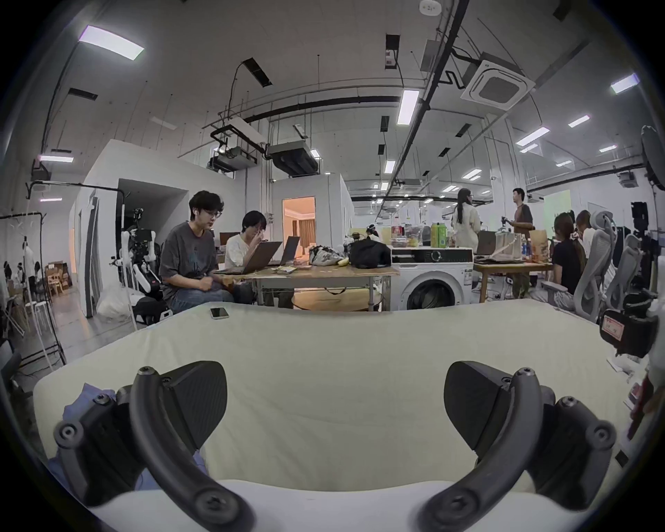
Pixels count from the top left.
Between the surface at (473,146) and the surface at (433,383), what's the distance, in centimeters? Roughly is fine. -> ~826 centimeters
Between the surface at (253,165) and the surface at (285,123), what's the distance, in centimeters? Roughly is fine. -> ~183 centimeters
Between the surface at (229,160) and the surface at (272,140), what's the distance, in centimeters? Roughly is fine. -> ~159 centimeters
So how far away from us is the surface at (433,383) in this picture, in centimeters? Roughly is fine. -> ~36 centimeters
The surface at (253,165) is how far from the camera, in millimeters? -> ~5241 millimeters
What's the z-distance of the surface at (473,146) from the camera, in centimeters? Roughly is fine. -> ~510 centimeters
